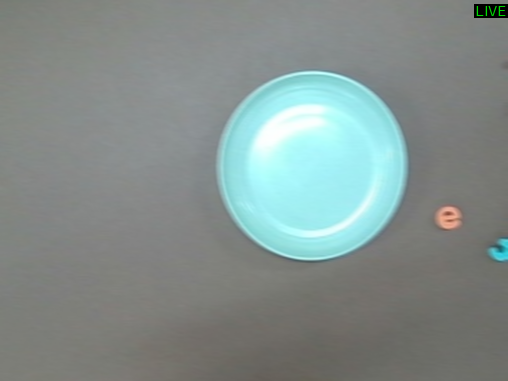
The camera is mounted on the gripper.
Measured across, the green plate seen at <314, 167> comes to 0.20 meters.
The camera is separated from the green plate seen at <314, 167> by 0.58 meters.
